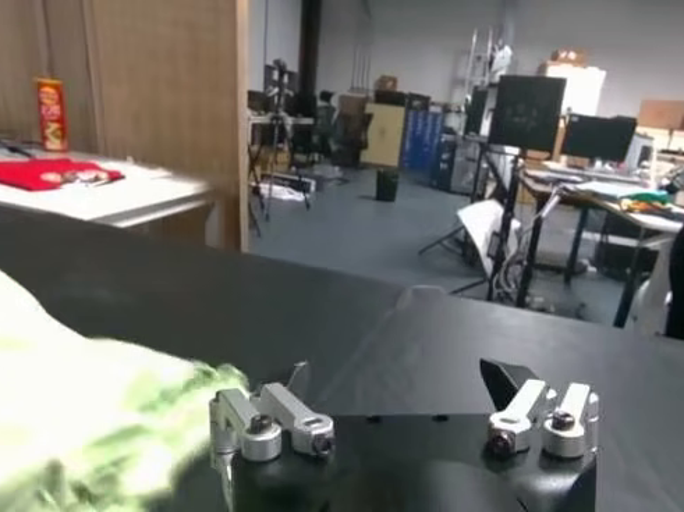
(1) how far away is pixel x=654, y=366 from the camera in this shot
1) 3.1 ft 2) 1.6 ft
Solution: 2
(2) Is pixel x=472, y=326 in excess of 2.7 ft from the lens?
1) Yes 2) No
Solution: 2
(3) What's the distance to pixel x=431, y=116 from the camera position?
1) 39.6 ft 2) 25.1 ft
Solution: 2
